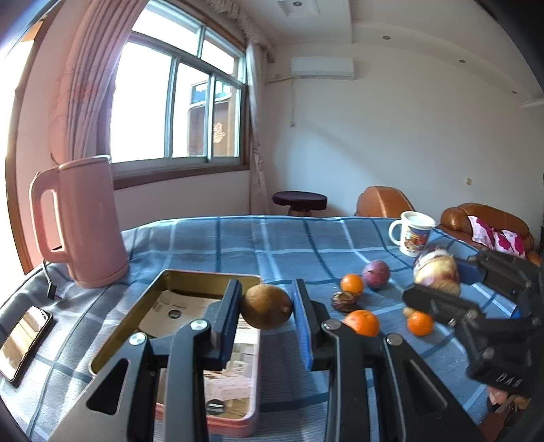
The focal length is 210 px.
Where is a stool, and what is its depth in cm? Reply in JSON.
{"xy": [299, 201], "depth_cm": 210.0}
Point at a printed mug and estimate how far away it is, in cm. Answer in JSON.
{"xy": [413, 233], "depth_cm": 41.4}
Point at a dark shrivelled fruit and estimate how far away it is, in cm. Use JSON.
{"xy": [344, 301], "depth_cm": 26.6}
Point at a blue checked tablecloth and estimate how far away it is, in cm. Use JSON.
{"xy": [238, 245], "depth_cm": 42.8}
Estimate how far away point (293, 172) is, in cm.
256.9
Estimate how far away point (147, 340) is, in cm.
6.3
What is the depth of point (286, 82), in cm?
219.3
